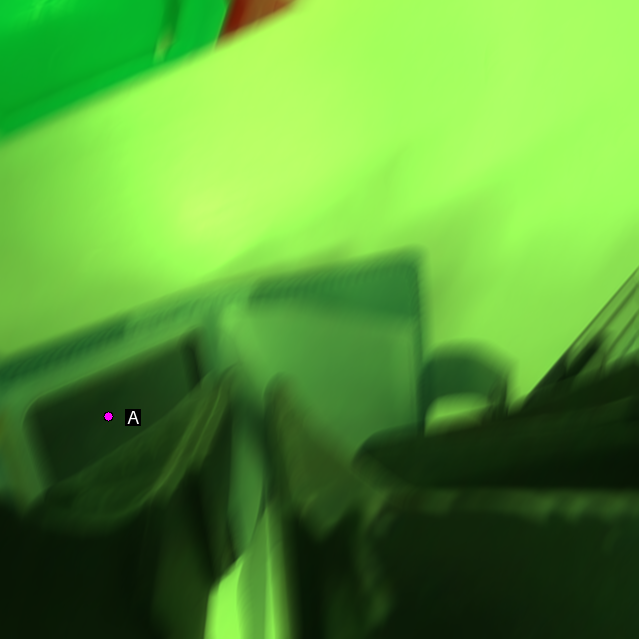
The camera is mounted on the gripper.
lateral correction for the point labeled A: left
